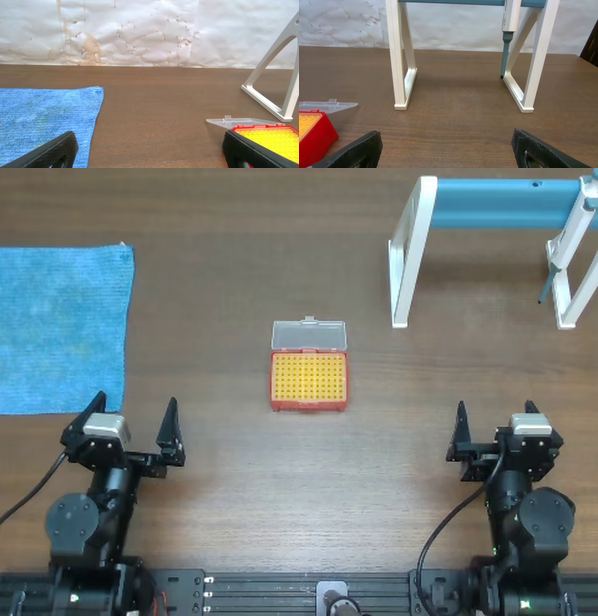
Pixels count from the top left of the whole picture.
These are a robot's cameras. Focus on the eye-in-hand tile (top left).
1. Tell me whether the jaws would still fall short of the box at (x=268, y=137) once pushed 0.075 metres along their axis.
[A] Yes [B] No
[A]
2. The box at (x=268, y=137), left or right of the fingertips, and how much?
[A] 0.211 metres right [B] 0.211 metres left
[A]
